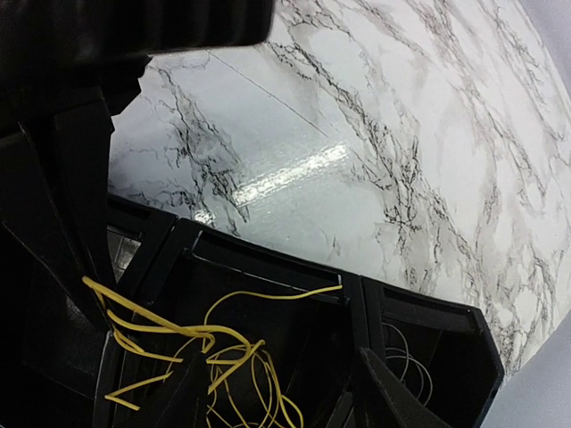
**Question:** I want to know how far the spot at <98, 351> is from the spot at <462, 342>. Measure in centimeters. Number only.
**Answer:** 28.4

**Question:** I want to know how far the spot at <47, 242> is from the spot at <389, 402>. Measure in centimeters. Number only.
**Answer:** 10.5

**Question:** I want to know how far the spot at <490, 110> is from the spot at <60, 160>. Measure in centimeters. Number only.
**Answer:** 34.7

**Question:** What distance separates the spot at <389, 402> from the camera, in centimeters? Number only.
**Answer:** 6.2

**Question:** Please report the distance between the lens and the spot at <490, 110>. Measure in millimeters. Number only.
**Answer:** 254

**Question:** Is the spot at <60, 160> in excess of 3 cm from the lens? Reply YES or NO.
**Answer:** YES.

